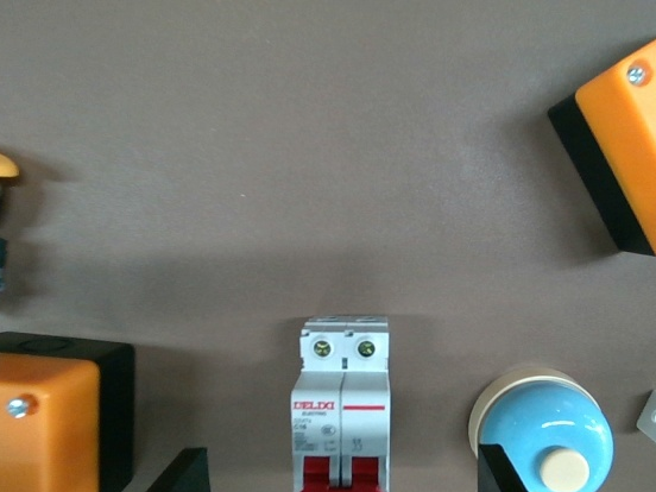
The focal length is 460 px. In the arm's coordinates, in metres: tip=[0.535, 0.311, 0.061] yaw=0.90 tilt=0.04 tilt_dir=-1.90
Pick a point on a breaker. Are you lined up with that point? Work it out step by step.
Breaker: pixel (340, 395)
Spot straight below the gripper: (343, 451)
Gap right in the image ≈ -0.001 m
Gap up in the image ≈ 0.021 m
Image right, in the arm's axes = (cos(yaw), sin(yaw)) = (cos(0.90), sin(0.90)) = (0.622, 0.783)
Image up, in the arm's axes = (-sin(yaw), cos(yaw)) = (-0.783, 0.622)
Move = gap right · image right + gap up · image up = -0.001 · (0.622, 0.783) + 0.021 · (-0.783, 0.622) = (-0.017, 0.012) m
Goal = tip + move = (0.535, 0.311) + (-0.017, 0.012) = (0.518, 0.323) m
Length of the move = √((-0.017)² + 0.012²) = 0.021 m
Lined up (within 0.02 m)? 0.021 ≥ 0.02, so no
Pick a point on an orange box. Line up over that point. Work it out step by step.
Orange box: pixel (654, 133)
Spot straight below the gripper: (343, 451)
Gap right in the image ≈ 0.104 m
Gap up in the image ≈ 0.110 m
Image right, in the arm's axes = (cos(yaw), sin(yaw)) = (cos(0.90), sin(0.90)) = (0.622, 0.783)
Image up, in the arm's axes = (-sin(yaw), cos(yaw)) = (-0.783, 0.622)
Move = gap right · image right + gap up · image up = 0.104 · (0.622, 0.783) + 0.110 · (-0.783, 0.622) = (-0.021, 0.150) m
Goal = tip + move = (0.535, 0.311) + (-0.021, 0.150) = (0.514, 0.461) m
Length of the move = √((-0.021)² + 0.150²) = 0.151 m
Lined up before moving (within 0.02 m)? 0.151 ≥ 0.02, so no
